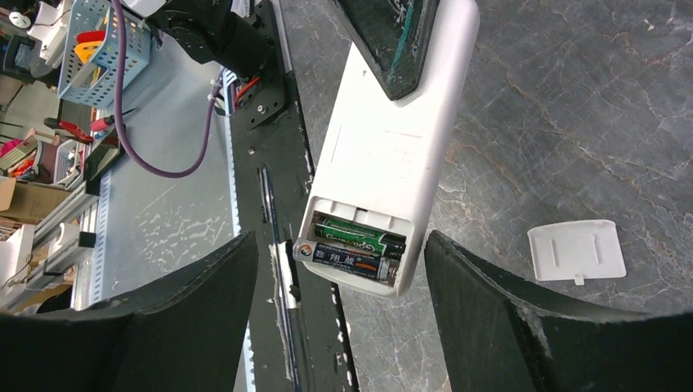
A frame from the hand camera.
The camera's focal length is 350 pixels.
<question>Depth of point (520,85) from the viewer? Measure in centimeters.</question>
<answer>27.2 centimeters</answer>
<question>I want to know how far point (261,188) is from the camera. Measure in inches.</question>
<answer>16.1 inches</answer>
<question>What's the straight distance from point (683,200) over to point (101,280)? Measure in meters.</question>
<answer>0.740 meters</answer>
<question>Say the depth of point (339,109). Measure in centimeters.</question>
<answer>16.2 centimeters</answer>
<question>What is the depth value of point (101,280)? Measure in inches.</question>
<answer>23.5 inches</answer>
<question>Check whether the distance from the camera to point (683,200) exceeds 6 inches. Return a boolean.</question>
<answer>true</answer>
